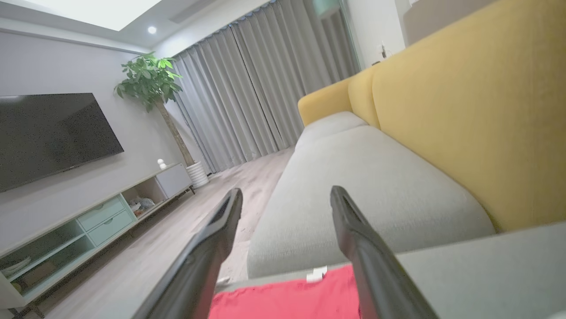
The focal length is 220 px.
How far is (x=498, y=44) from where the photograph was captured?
32.7 centimetres

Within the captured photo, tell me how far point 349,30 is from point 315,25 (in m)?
0.494

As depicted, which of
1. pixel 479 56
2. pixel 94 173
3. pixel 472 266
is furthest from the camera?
pixel 94 173

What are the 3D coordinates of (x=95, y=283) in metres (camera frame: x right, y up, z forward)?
(-1.391, -0.786, 1.554)

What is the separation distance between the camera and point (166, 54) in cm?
345.1

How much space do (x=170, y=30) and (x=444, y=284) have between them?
428.9cm

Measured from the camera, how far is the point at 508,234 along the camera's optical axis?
1.014ft

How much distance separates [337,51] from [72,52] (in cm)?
326.0

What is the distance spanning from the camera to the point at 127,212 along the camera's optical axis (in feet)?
6.812

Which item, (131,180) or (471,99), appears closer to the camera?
(471,99)

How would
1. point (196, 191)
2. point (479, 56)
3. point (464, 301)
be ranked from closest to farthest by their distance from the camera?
1. point (464, 301)
2. point (479, 56)
3. point (196, 191)

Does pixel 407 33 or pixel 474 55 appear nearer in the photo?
pixel 474 55

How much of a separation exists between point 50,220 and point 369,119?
8.689 ft

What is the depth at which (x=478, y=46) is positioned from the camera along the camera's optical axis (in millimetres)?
371

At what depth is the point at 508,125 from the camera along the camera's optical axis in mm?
345

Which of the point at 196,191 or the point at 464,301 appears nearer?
the point at 464,301

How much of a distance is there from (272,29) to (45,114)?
9.334ft

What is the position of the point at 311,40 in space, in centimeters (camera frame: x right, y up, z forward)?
(40.7, 196.6, 312.7)

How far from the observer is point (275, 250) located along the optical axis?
1.718ft

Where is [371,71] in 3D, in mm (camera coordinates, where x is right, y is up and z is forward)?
(553, 663, 1360)

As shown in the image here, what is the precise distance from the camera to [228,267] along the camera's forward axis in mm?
1137

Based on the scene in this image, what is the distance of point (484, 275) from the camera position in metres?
0.246

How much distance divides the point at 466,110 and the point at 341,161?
435mm
